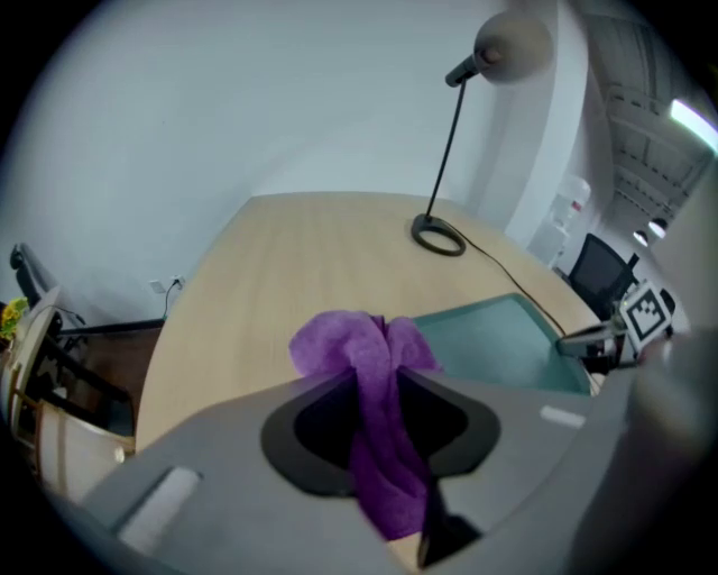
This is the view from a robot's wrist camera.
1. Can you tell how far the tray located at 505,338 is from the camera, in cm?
20.5 centimetres
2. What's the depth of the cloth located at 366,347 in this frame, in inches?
4.2 inches
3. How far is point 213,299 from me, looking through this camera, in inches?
7.8 inches
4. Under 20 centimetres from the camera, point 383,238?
No
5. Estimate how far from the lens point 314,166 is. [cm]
54.5 centimetres
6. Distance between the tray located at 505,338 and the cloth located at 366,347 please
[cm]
23.9 centimetres
